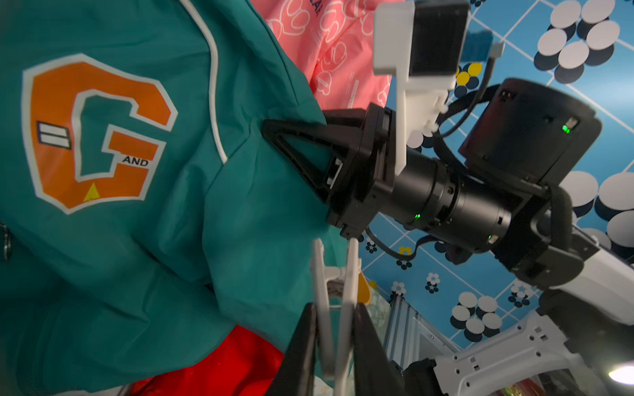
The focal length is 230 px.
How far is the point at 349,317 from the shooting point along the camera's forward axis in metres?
0.082

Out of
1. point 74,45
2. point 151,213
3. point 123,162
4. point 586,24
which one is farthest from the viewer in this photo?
point 586,24

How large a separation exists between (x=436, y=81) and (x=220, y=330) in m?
0.253

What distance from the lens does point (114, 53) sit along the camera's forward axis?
137 millimetres

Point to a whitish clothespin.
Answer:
(332, 294)

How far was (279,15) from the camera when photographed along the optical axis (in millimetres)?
256

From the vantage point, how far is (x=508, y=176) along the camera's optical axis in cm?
15.0

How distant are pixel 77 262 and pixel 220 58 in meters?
0.161

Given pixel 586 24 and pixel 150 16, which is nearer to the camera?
pixel 150 16

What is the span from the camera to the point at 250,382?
1.037 feet

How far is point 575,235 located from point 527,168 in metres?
0.088

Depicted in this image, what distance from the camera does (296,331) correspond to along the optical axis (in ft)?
0.243

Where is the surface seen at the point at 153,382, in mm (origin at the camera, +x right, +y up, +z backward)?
(-167, -177, -253)

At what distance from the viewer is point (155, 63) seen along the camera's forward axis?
0.147 metres

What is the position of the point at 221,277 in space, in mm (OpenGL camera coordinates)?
(-74, -58, -186)

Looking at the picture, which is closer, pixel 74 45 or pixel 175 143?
pixel 74 45

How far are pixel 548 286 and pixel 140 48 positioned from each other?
0.336 metres

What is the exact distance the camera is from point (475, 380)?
35.0cm
